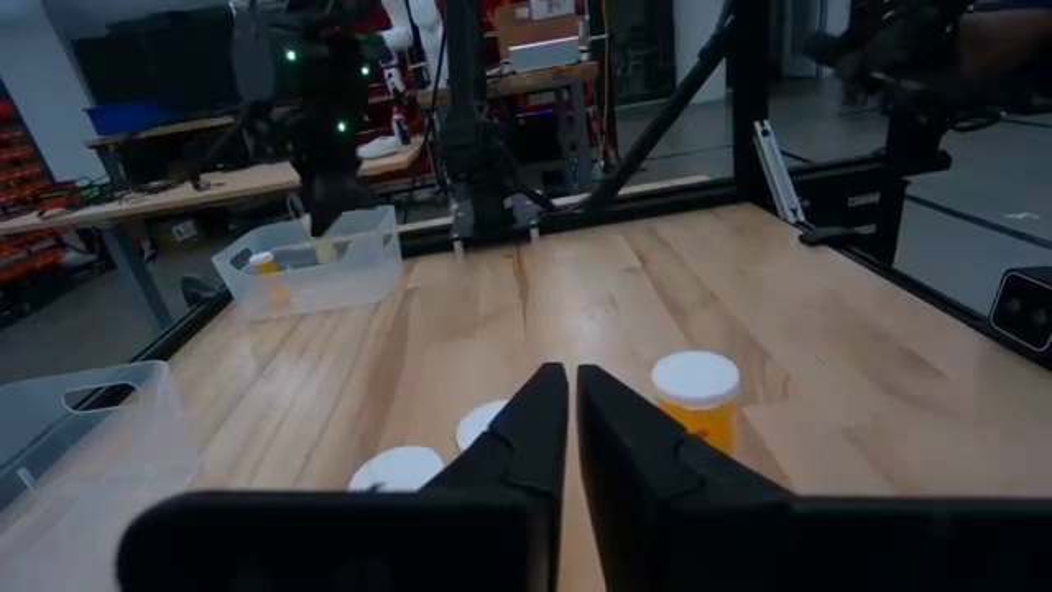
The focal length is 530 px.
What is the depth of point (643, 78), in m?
4.673
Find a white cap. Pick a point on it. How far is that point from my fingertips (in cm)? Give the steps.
Where the fingertips would meet: at (579, 394), depth ≈ 11.0 cm
White cap: at (696, 377), depth ≈ 28.7 cm
Ahead = object depth - fingertip depth = 28.7 - 11.0 = 17.7 cm
Right of the fingertips ≈ 7.9 cm
Down from the fingertips ≈ 2.2 cm
Straight-line distance = √(ahead² + right² + down²) = √(17.7² + 7.9² + 2.2²) = 19.5 cm
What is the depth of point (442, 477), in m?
0.062
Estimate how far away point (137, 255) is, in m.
2.502
